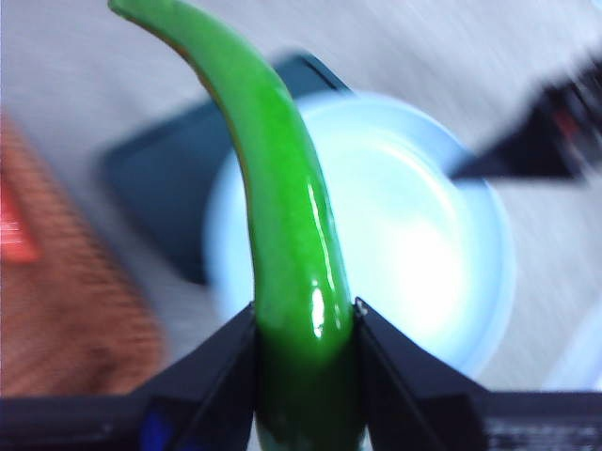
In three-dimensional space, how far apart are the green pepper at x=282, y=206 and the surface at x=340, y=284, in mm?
27 millimeters
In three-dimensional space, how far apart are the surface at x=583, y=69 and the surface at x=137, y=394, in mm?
342 millimeters
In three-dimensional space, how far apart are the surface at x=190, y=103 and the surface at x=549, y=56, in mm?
503 millimeters
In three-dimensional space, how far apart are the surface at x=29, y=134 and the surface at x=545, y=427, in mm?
463 millimeters
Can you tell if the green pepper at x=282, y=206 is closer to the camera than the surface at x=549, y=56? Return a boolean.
True
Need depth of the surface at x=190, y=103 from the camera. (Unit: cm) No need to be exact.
45 centimeters
